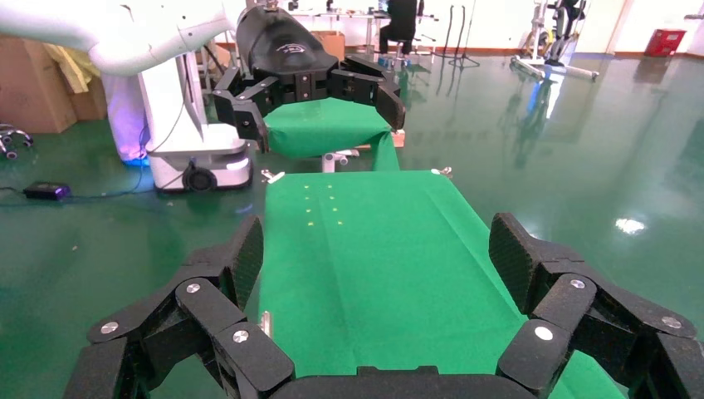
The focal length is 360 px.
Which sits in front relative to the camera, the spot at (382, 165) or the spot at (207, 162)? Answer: the spot at (382, 165)
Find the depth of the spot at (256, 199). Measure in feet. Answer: about 6.6 feet
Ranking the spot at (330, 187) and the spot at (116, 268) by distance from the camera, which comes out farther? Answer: the spot at (116, 268)
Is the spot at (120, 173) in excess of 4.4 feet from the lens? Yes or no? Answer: yes
